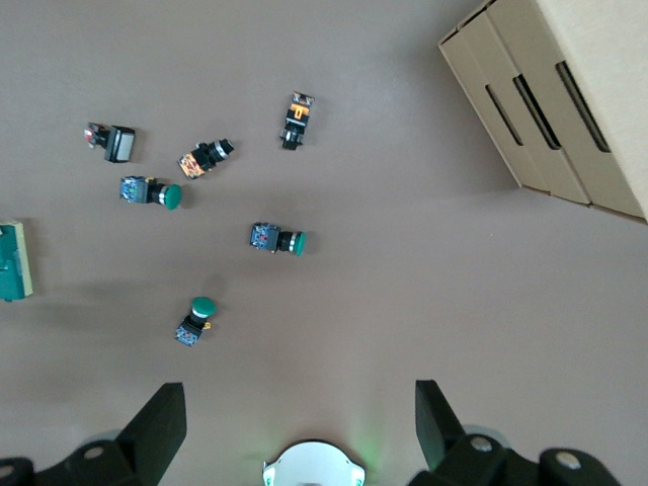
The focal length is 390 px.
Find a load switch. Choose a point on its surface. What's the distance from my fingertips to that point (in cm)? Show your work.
Where the fingertips would meet: pixel (300, 387), depth ≈ 16.4 cm
Load switch: pixel (12, 261), depth ≈ 59.9 cm
Ahead = object depth − fingertip depth = 59.9 − 16.4 = 43.5 cm
Right of the fingertips ≈ -47.4 cm
Down from the fingertips ≈ -3.3 cm
Total distance = √(ahead² + right² + down²) = √(43.5² + (-47.4)² + (-3.3)²) = 64.4 cm
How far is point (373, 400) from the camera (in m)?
0.693
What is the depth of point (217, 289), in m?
0.637
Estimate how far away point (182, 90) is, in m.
0.554
